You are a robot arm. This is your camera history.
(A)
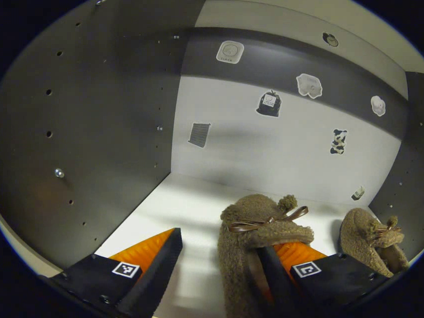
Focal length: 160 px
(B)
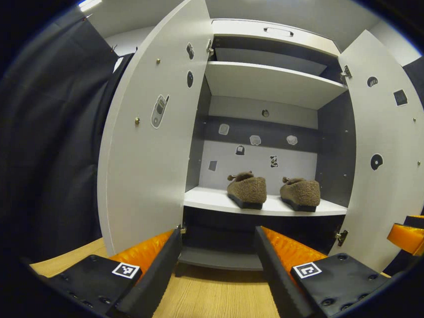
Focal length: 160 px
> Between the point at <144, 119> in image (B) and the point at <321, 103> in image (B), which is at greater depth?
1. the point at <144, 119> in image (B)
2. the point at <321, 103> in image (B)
2. the point at <321, 103> in image (B)
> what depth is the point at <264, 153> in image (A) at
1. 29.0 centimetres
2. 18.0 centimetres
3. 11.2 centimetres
1. 29.0 centimetres
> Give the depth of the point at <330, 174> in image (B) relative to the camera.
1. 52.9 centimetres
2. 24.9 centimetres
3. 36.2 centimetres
1. 52.9 centimetres
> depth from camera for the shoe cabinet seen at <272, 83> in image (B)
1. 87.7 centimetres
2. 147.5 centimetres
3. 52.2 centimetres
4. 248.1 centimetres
3. 52.2 centimetres
